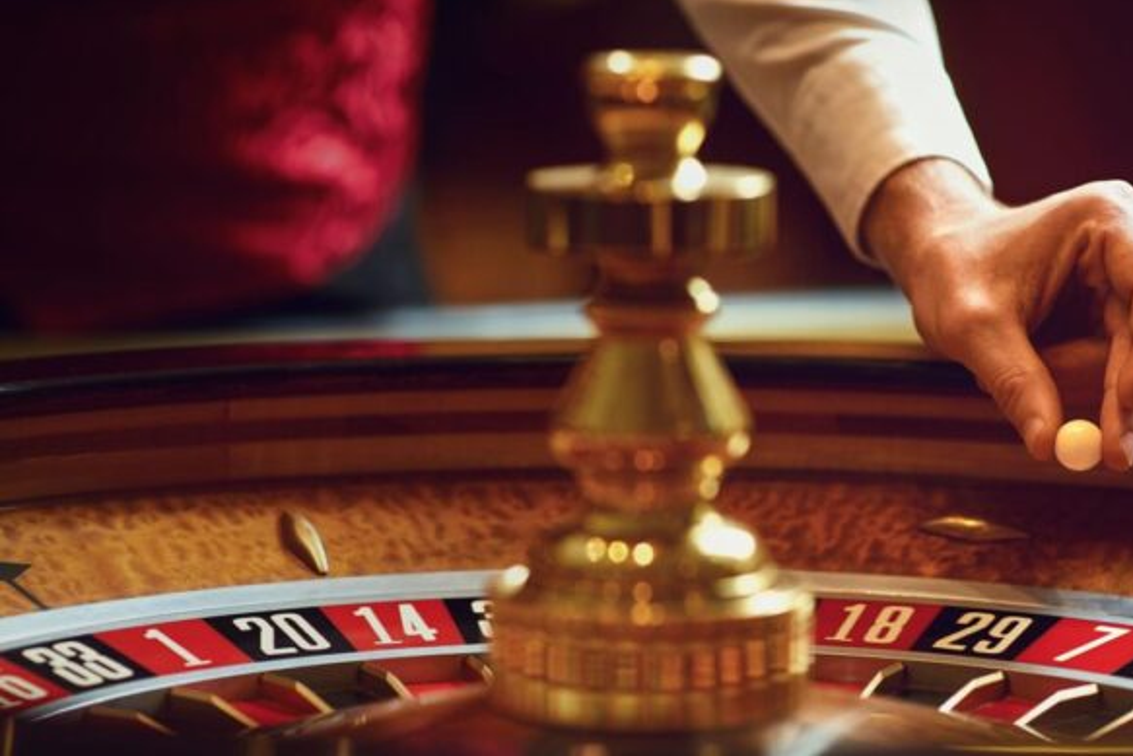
Kindly provide the distance between the spot at pixel (949, 391) and the gold turret ornament at (650, 442). Report lengths in feet. Reply in plain English.
That's roughly 1.6 feet.
Kindly provide the distance between the spot at pixel (482, 533) and the spot at pixel (249, 397). Report lengths in feet. Reply in plain English.
That's roughly 0.5 feet.
How much farther than the gold turret ornament at (650, 442) is the spot at pixel (253, 409) from the camera? Report lengths in feet. Reply in plain English.
The spot at pixel (253, 409) sits 1.5 feet further back.
